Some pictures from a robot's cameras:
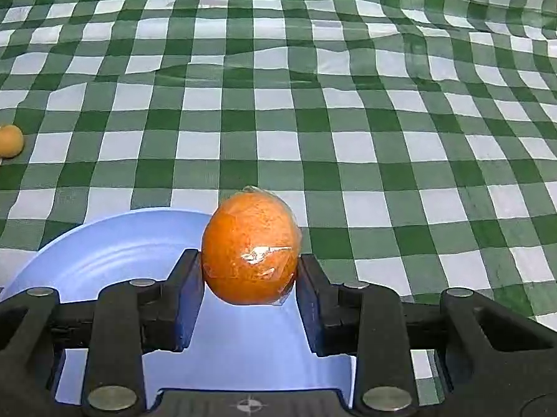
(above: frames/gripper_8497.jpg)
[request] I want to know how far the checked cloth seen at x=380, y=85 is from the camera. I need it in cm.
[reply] 42.5
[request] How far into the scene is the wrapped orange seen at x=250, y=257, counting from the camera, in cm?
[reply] 13.6
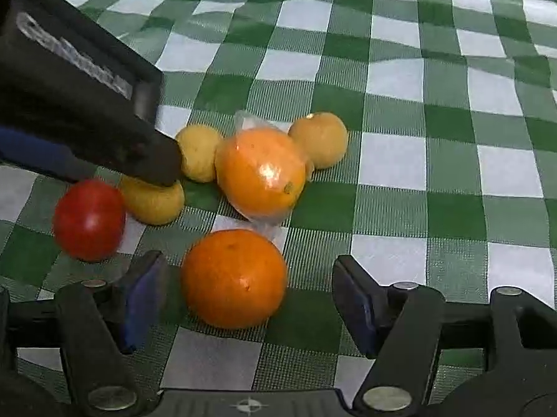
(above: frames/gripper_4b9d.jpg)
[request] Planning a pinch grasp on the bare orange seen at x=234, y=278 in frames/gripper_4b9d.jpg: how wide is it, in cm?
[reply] 3.8
